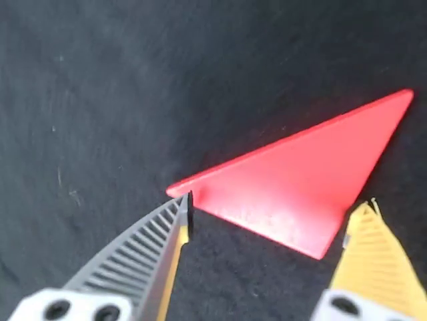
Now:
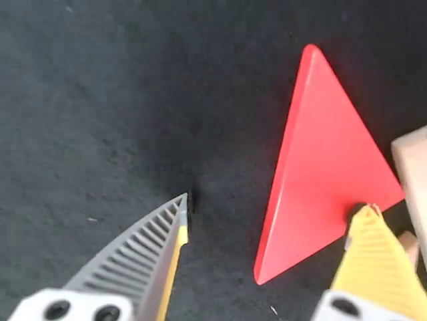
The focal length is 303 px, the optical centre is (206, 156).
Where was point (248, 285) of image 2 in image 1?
hidden
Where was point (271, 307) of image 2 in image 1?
hidden
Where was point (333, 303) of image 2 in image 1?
on the gripper
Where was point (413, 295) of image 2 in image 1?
on the gripper
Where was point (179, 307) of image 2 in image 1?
[282, 287]
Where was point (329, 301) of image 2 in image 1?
on the gripper
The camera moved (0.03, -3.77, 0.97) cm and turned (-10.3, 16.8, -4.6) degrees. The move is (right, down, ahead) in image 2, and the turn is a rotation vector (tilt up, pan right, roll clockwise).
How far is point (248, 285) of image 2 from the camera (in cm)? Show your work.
In image 1: hidden, so can't triangulate
Depth ~ 14.3 cm
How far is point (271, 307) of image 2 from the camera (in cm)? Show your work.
In image 1: hidden, so can't triangulate
Depth ~ 14.9 cm
